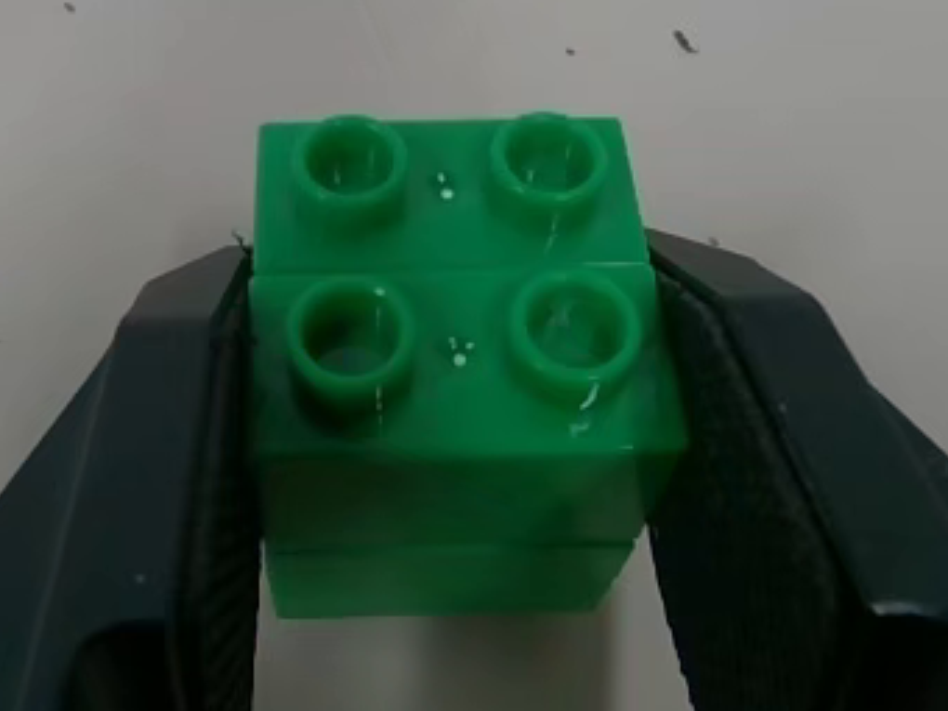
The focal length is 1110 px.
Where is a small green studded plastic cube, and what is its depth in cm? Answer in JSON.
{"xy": [464, 366], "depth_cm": 8.2}
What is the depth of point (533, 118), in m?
0.092
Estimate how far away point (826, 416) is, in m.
0.066
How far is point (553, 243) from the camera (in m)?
0.088
